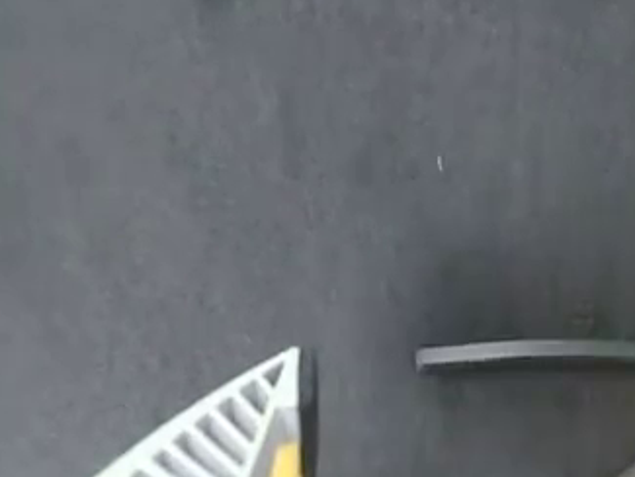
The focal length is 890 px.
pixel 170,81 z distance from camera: 154mm
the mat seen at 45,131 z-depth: 157mm
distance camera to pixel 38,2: 155mm
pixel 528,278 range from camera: 150mm
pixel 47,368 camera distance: 161mm
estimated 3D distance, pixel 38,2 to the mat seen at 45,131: 22mm
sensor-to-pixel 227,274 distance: 156mm
